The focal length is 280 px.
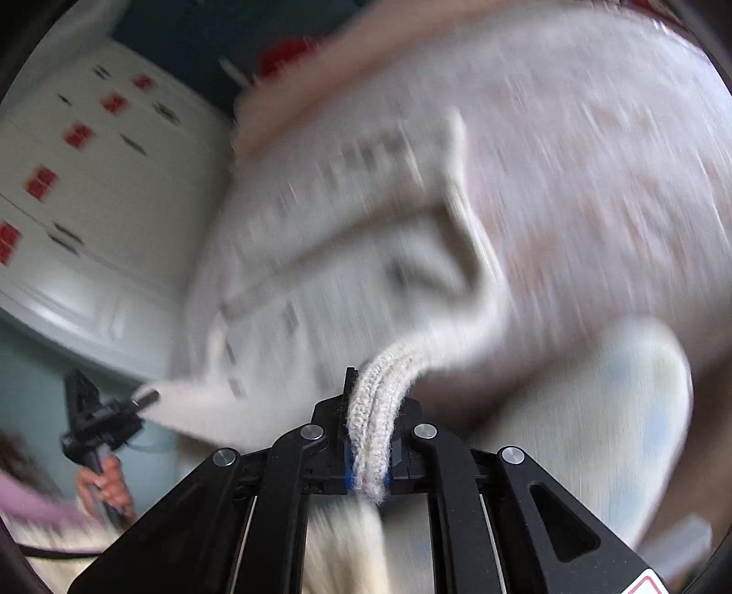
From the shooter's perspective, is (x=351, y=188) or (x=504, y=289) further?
(x=351, y=188)

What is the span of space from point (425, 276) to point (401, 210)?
105 mm

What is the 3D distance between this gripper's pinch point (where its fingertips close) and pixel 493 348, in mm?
122

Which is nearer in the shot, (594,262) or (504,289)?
(594,262)

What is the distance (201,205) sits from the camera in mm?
1445

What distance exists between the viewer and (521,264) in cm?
20.5

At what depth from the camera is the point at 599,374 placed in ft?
0.44

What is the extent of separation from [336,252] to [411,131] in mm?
250

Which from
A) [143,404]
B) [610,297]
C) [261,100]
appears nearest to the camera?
[610,297]

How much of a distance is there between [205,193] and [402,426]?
1.90 m

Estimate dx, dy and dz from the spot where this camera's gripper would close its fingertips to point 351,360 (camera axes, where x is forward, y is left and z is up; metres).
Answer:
(0.131, 0.016, -0.013)

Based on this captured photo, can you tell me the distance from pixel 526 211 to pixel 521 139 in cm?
11.9

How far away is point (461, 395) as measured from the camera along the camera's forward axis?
0.676 ft

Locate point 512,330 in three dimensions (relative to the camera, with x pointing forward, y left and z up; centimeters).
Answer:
(20.0, -11.3, -1.8)

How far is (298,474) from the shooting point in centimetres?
6.4

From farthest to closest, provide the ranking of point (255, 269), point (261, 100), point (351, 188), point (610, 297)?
point (261, 100) > point (255, 269) > point (351, 188) > point (610, 297)

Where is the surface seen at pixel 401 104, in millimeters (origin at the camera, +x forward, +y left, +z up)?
(462, -69, 410)

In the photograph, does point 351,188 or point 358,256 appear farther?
point 351,188

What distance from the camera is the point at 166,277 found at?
1183 millimetres

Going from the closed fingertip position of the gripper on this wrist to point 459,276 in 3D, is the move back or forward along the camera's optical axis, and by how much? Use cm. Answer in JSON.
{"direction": "forward", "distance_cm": 10.4}

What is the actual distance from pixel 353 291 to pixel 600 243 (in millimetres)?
246

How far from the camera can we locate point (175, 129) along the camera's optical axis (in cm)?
129.7

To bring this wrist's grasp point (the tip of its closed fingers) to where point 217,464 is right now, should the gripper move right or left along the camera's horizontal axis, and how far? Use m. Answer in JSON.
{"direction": "left", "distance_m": 0.043}

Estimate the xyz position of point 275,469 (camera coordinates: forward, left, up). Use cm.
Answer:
(6.5, 2.5, -4.4)

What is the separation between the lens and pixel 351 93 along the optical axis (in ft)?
2.31

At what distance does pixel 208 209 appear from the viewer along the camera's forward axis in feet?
4.88

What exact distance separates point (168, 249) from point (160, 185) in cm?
42.1
